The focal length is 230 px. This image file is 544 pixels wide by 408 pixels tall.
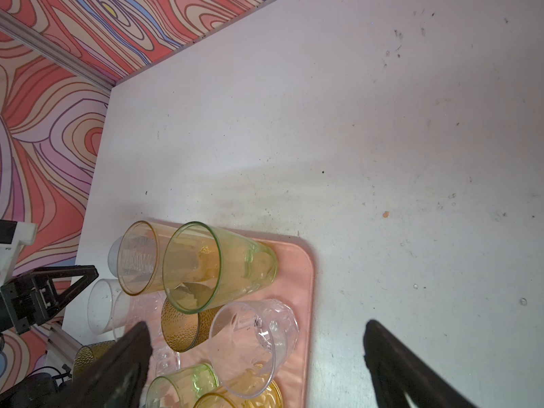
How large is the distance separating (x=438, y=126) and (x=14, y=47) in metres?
0.968

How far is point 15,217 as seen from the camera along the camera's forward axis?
1.822 feet

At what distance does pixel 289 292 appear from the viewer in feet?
1.026

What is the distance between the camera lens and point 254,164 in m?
0.384

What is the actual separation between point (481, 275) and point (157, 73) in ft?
2.427

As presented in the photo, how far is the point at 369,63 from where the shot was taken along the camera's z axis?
0.326 meters

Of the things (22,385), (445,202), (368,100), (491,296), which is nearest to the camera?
(491,296)

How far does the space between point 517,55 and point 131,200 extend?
674mm

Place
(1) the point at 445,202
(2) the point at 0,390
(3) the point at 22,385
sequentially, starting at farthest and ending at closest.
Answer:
(2) the point at 0,390 > (3) the point at 22,385 > (1) the point at 445,202

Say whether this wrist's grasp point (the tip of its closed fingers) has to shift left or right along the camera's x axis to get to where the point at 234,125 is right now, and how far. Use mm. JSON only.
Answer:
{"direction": "left", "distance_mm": 64}

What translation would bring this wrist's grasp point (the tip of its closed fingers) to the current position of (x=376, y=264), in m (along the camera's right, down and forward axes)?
(0.128, 0.015, 0.182)

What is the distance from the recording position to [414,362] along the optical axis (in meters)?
0.073

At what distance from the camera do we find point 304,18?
0.393 m

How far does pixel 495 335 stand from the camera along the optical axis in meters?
0.223

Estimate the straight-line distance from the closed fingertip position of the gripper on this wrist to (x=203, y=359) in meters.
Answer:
0.334

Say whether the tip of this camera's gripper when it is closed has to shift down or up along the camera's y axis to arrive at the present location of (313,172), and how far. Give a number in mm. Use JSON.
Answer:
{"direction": "up", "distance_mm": 93}

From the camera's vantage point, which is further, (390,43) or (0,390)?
(0,390)

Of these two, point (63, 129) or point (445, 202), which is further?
point (63, 129)

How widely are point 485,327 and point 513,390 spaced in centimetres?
4.5

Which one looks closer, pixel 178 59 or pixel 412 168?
pixel 412 168

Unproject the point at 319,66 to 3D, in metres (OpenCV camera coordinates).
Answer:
(0.071, -0.200, 0.363)

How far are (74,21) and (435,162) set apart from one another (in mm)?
838

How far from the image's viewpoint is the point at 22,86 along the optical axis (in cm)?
56.6

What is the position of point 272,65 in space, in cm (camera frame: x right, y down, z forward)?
(-0.2, -23.1, 40.8)

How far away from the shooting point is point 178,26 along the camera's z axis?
0.537m

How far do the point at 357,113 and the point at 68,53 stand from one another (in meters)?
0.851

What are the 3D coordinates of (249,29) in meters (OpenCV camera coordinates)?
(-0.048, -0.329, 0.455)
